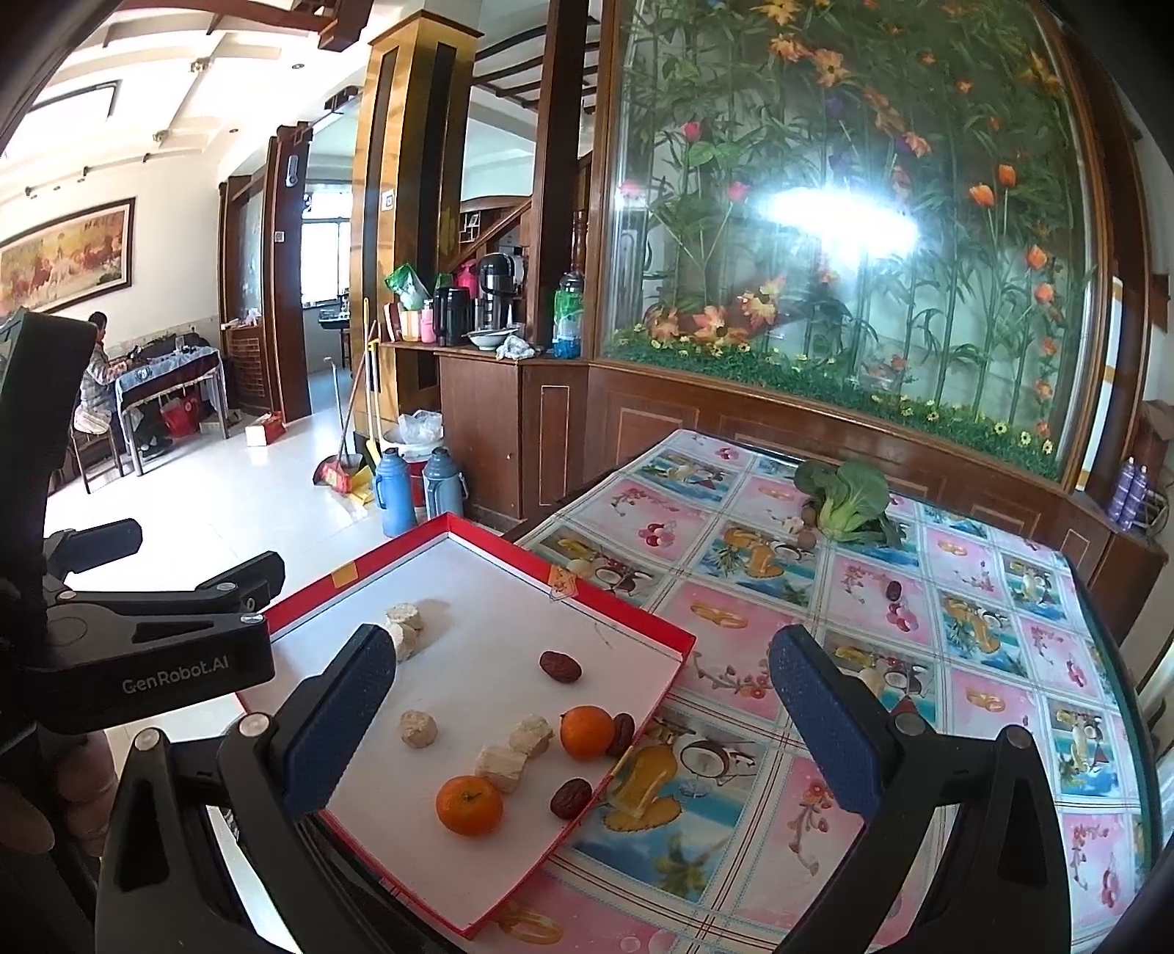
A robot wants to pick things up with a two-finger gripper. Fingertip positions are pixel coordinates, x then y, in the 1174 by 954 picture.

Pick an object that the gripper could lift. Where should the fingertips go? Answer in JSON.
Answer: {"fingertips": [[386, 742], [455, 726]]}

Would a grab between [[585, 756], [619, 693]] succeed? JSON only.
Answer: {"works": false, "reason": "misses"}

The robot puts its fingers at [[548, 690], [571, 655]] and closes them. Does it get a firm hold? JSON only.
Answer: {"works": true}

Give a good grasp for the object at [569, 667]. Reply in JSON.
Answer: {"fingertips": [[514, 651], [608, 691]]}

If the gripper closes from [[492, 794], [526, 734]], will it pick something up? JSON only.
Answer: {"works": false, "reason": "too_narrow"}

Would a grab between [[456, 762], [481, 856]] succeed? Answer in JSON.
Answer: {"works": true}

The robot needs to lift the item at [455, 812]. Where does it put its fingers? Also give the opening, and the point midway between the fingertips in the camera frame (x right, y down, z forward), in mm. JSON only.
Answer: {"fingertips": [[464, 755], [533, 801]], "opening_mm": 49, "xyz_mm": [-48, 161, 219]}

